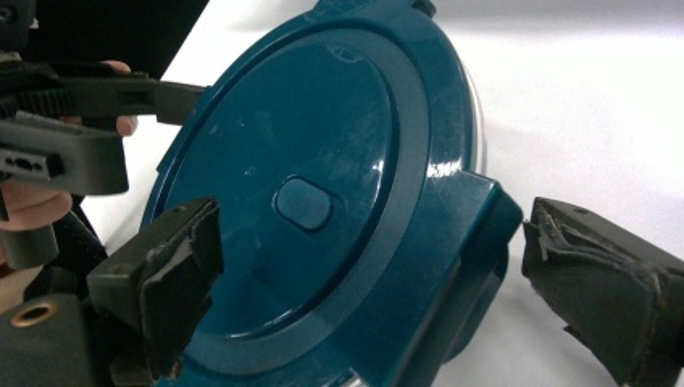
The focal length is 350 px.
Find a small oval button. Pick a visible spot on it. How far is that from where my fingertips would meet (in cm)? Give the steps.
Where the fingertips would meet: at (369, 213), depth ~ 11.2 cm
Small oval button: at (304, 203), depth ~ 9.9 cm
Forward = object depth - fingertip depth = 9.9 - 11.2 = -1.3 cm
Right of the fingertips ~ -1.9 cm
Down from the fingertips ~ -0.3 cm
Straight-line distance = sqrt(forward**2 + right**2 + down**2) = sqrt((-1.3)**2 + (-1.9)**2 + (-0.3)**2) = 2.3 cm
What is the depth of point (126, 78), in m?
0.20
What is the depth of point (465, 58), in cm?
17.2
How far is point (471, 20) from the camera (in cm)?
17.8
